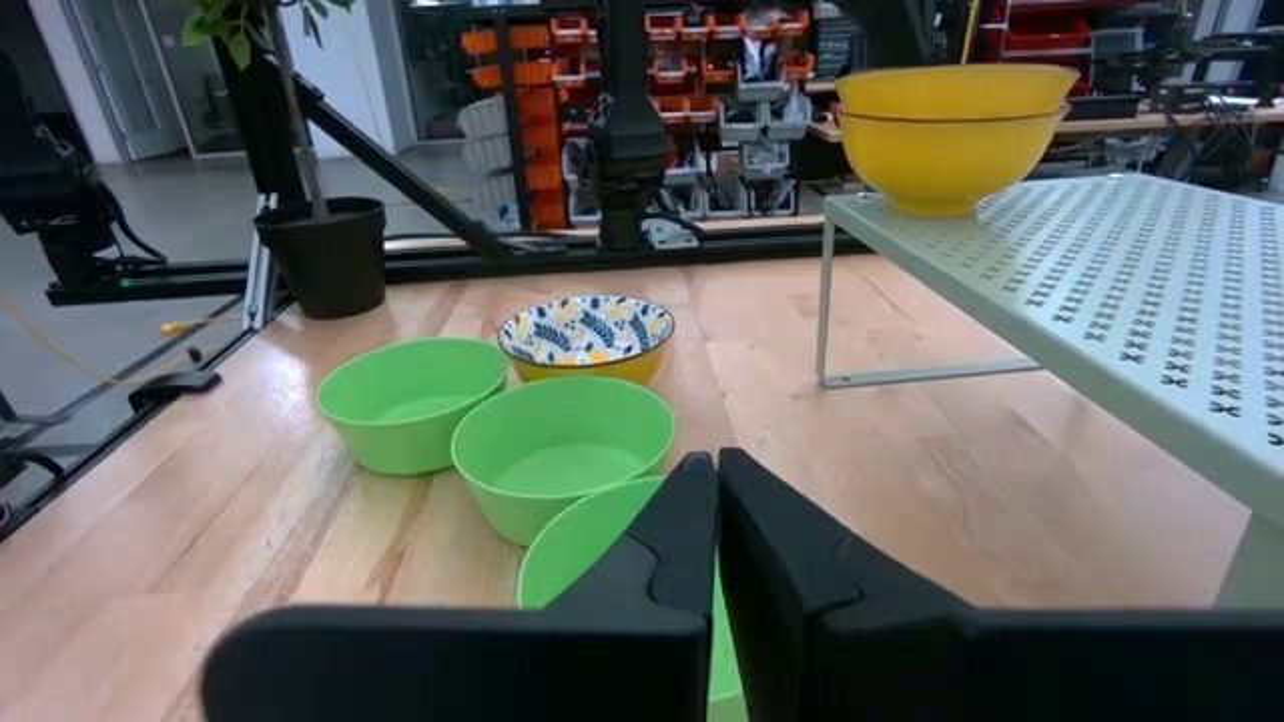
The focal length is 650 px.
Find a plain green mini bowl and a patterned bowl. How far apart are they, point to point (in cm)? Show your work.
Plain green mini bowl: at (404, 392), depth ≈ 46.7 cm
Patterned bowl: at (586, 333), depth ≈ 50.0 cm
Difference across the image ≈ 13.6 cm
Depth difference = 50.0 - 46.7 = 3.3 cm
Distance = √(difference across the image² + depth difference²) = √(13.6² + 3.3²) = 14.0 cm
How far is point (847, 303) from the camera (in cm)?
61.2
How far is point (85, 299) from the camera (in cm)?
71.9
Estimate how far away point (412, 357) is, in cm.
46.7
